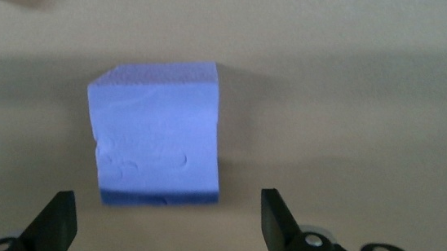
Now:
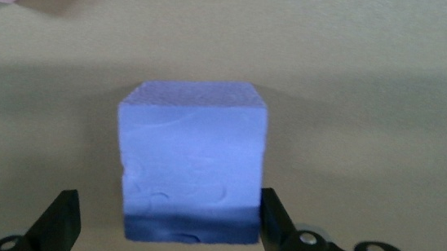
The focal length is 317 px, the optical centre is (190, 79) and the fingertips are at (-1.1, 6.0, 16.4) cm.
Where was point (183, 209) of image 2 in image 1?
[150, 176]
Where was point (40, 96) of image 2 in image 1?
[23, 83]
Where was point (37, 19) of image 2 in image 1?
[16, 12]
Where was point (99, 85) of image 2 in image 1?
[78, 71]
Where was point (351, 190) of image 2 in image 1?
[313, 156]
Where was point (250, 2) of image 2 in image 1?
out of view
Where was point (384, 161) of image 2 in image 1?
[342, 130]
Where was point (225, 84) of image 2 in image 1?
[191, 64]
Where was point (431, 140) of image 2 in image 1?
[385, 109]
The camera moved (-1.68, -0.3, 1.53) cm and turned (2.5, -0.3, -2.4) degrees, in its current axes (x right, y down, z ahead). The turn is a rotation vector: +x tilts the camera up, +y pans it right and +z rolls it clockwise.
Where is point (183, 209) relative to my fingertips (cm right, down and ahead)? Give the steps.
Match in image 1: (150, 176)
Lens distortion: small
With the camera's turn undone = (150, 176) rotated by (-2.5, 0.3, 2.4) degrees = (147, 190)
Shift in x = 147 - 183 = -36 px
Pixels from centre = 147 - 190 = -43 px
Depth = (focal length * move right - pixels from centre * move ahead) / shift = (317 * (-1.68) - (-43) * 1.53) / (-36) = (-532.56 - (-65.79)) / (-36) = -466.77 / (-36) = 13.0 cm
Right of the camera = (x - centre x) * depth / focal length = (183 - 190) * 13.0 / 317 = -0.3 cm
Down from the camera = (y - centre y) * depth / focal length = (209 - 79) * 13.0 / 317 = 5.3 cm
From the fingertips = (right, down, depth) - fingertips = (-0.3, 5.3, 13.0) - (-1.1, 6.0, 16.4) = (0.8, -0.7, -3.4) cm
Between the fingers? maybe
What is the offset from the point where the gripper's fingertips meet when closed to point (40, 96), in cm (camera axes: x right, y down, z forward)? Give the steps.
Match in image 1: (23, 83)
Lens distortion: small, but the shift is too small to rely on once the turn is undone
Depth ≈ 18.4 cm
Right of the camera = (x - centre x) * depth / focal length = (40 - 190) * 18.4 / 317 = -8.7 cm
Down from the camera = (y - centre y) * depth / focal length = (96 - 79) * 18.4 / 317 = 1.0 cm
From the fingertips = (right, down, depth) - fingertips = (-8.7, 1.0, 18.4) - (-1.1, 6.0, 16.4) = (-7.6, -5.0, 2.0) cm
Between the fingers? no
